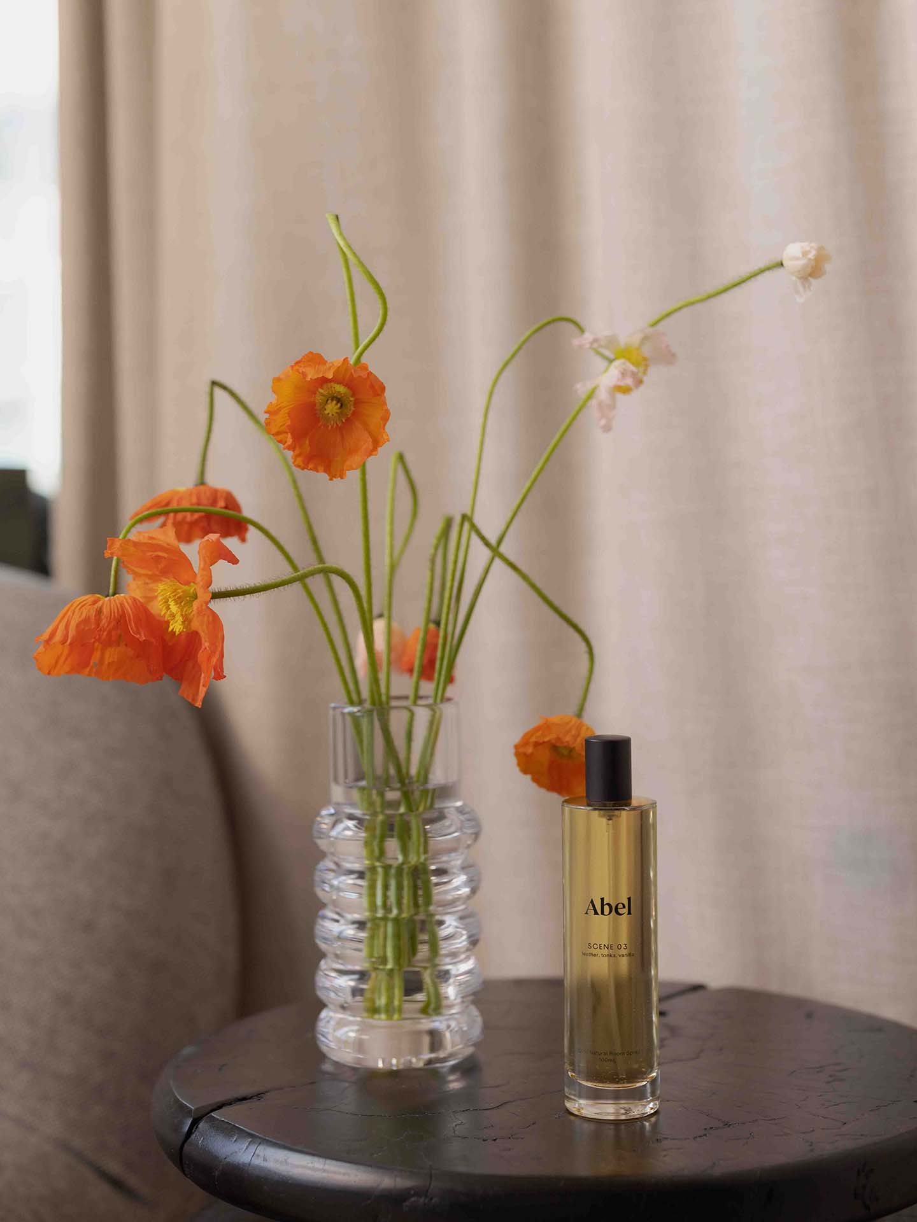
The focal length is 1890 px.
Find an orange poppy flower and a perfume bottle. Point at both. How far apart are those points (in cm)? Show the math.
Orange poppy flower: at (179, 603), depth ≈ 80.3 cm
Perfume bottle: at (611, 944), depth ≈ 82.7 cm
Gap in the image plane ≈ 23.9 cm
Depth gap = 82.7 - 80.3 = 2.4 cm
Distance = √(gap in the image plane² + depth gap²) = √(23.9² + 2.4²) = 24.0 cm
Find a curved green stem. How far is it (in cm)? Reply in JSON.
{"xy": [479, 456], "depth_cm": 89.1}
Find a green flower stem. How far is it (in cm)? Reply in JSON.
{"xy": [423, 802], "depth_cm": 91.5}
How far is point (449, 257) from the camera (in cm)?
122.9
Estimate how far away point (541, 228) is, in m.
1.196
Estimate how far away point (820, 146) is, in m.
1.057
